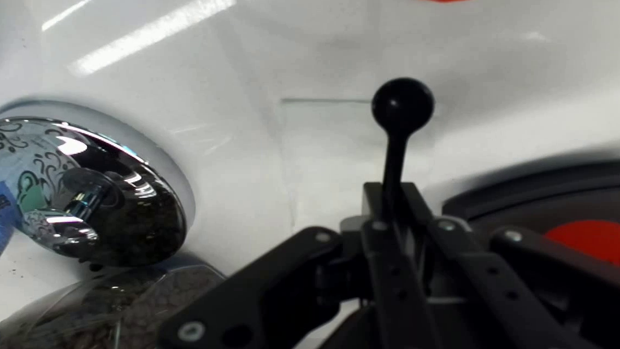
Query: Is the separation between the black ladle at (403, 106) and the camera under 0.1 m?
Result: No.
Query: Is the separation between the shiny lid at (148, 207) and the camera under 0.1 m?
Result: No.
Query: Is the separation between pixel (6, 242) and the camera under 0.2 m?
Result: No.
